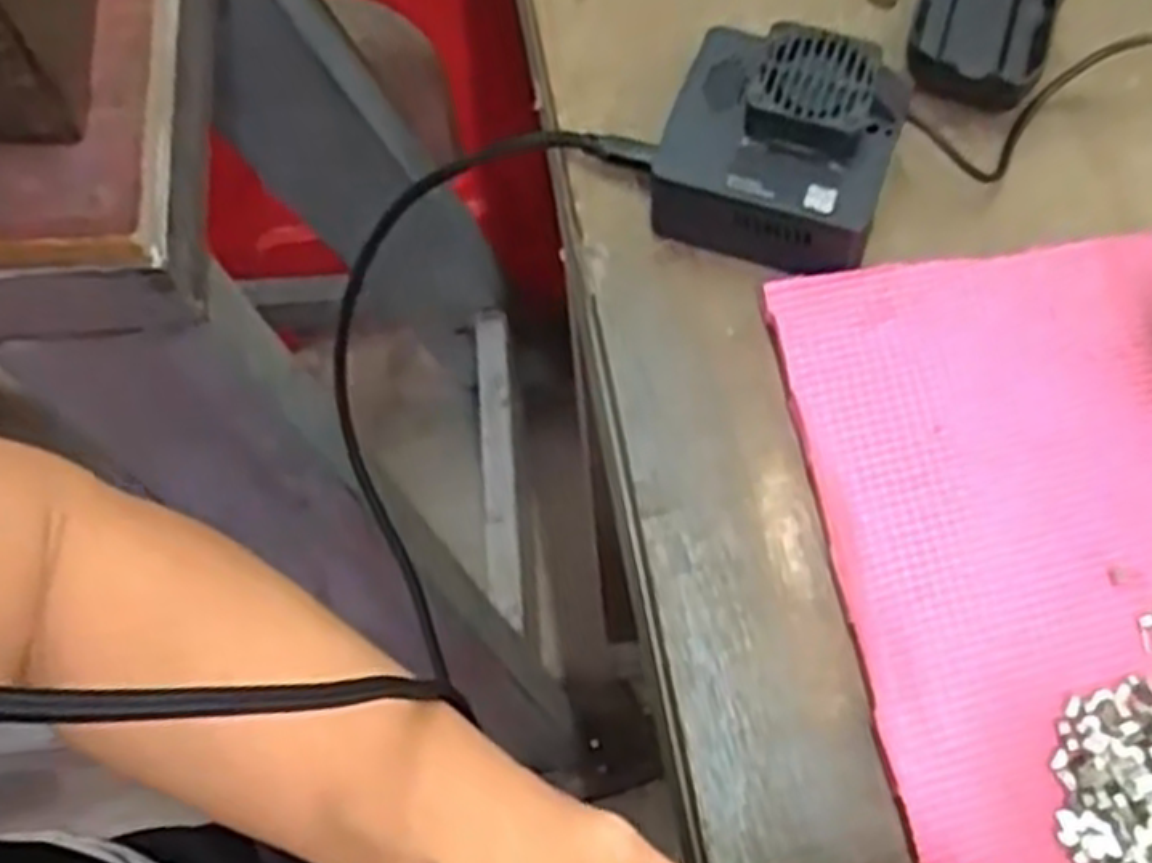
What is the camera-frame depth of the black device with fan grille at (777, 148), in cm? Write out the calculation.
Edges: (813, 26), (743, 261)
Real size across the view: about 8.6 cm
Size in the image = sqrt((813 - 743)^2 + (261 - 26)^2) = 245 px
Focal length: about 1160 px
Depth = focal length * real size / size in the image = 1160 * 8.6 / 245 = 40.7 cm
